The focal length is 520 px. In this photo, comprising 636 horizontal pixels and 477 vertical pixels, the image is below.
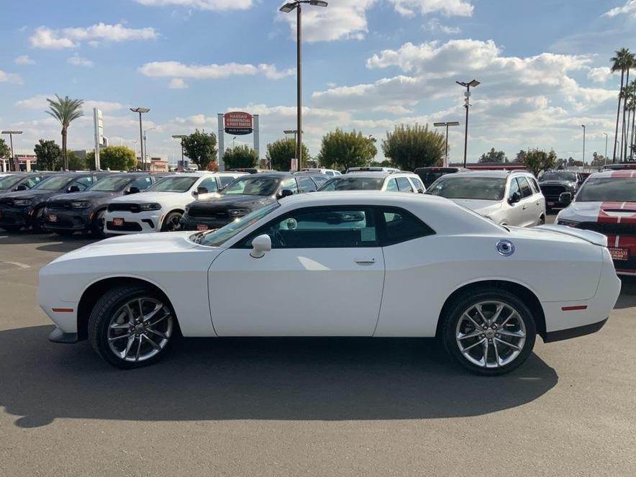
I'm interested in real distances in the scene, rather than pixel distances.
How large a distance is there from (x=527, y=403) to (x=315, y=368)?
1712 millimetres

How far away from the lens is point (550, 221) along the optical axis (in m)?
16.8

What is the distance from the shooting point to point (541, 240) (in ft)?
14.2

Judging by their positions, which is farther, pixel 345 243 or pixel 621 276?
pixel 621 276

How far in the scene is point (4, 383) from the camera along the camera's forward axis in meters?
4.21

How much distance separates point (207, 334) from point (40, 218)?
37.8 ft

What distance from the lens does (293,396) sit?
3968 mm

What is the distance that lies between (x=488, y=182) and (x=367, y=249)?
707cm

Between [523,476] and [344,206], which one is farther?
[344,206]

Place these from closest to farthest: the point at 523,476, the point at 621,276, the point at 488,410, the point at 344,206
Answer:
1. the point at 523,476
2. the point at 488,410
3. the point at 344,206
4. the point at 621,276

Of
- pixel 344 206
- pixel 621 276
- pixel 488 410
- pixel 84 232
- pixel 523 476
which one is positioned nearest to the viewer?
pixel 523 476

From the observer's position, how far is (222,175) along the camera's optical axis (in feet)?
47.1

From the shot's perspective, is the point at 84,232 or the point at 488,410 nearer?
the point at 488,410

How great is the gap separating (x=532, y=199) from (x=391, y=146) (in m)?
43.2

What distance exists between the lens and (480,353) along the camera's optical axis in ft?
14.4

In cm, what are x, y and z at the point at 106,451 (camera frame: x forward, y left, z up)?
(321, 130, -131)

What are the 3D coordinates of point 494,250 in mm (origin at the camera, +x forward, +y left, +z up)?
(4221, -1431, -99)

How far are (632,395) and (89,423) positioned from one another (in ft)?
13.1

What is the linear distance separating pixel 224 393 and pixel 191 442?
0.70 meters

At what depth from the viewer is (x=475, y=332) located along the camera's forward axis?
430 cm

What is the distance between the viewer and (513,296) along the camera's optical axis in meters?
4.24

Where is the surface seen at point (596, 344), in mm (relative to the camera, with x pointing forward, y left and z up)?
(5181, -2778, -1061)

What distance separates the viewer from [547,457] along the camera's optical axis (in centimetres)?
316
